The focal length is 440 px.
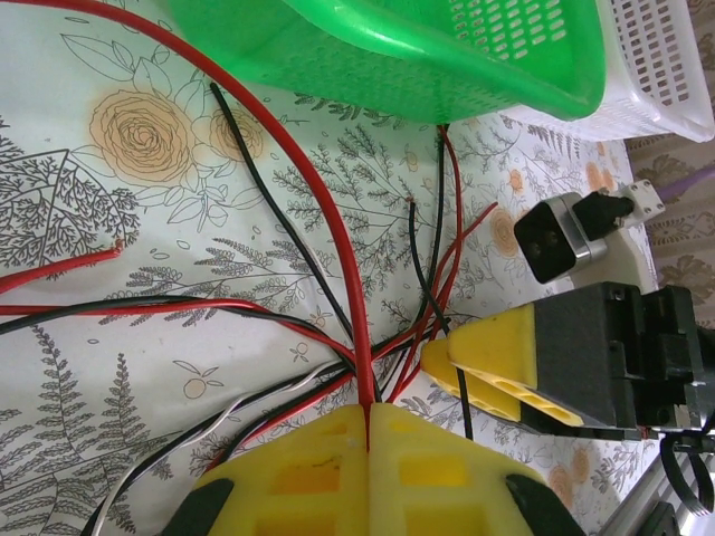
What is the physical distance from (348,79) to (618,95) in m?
0.185

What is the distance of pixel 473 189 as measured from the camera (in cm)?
32.2

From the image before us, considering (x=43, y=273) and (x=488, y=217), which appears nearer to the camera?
(x=43, y=273)

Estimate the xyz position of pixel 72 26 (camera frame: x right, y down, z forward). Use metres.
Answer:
(-0.111, -0.093, 0.165)

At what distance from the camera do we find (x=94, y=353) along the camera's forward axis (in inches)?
5.98

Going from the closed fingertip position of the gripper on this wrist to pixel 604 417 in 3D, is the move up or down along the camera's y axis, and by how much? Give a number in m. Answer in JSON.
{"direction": "down", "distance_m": 0.024}

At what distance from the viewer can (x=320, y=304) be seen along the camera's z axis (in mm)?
217

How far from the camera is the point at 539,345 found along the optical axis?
0.176 meters

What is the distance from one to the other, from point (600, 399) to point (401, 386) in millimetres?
95

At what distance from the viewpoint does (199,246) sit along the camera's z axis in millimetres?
183

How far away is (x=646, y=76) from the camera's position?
1.485ft

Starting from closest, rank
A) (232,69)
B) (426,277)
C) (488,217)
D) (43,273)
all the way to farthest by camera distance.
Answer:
(43,273) → (232,69) → (426,277) → (488,217)

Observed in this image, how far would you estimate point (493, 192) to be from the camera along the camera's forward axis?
13.39 inches

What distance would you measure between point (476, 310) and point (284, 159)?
16.6 cm

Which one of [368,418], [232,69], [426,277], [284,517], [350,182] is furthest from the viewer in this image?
[426,277]

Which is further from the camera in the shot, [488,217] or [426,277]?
[488,217]

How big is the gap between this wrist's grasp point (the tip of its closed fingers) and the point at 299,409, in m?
0.112

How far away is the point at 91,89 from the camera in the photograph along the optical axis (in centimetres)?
16.6

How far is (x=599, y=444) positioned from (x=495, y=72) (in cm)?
35.0

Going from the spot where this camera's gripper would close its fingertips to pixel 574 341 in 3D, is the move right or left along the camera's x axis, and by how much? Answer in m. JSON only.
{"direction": "right", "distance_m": 0.085}

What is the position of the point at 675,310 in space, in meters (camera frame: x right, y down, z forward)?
(0.132, 0.018, 0.182)

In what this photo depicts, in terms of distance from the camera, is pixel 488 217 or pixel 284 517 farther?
pixel 488 217

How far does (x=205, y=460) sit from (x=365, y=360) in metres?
0.112

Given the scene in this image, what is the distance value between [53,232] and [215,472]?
127mm

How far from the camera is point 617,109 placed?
299 millimetres

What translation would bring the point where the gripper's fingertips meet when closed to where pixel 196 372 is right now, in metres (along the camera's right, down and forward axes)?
(-0.068, 0.007, 0.079)

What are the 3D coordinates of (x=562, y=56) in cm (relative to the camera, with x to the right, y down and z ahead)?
(12.5, -13.2, 26.7)
